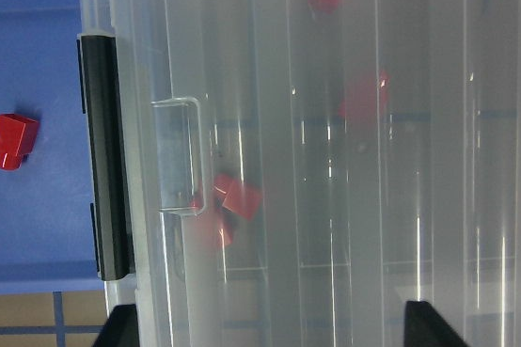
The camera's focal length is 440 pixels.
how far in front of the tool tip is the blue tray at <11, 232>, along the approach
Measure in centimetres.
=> around 31.9 cm
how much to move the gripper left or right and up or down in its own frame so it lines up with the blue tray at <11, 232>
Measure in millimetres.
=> left 264 mm, then down 66 mm
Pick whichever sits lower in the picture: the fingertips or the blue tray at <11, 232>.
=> the fingertips
